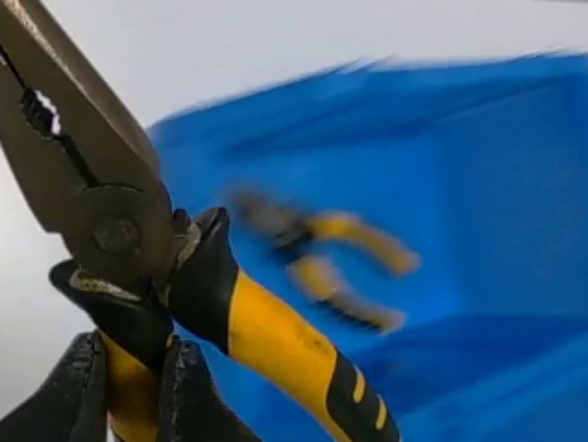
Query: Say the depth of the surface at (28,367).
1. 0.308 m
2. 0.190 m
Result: 1
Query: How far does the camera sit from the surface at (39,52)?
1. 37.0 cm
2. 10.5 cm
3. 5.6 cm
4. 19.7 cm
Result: 2
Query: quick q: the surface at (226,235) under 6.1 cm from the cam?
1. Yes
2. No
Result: 2
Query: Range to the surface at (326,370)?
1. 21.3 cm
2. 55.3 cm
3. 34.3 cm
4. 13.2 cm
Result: 4
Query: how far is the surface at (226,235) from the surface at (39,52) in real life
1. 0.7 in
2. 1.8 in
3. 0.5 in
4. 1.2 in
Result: 2
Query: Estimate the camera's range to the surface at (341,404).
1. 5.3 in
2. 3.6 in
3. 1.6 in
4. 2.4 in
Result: 1
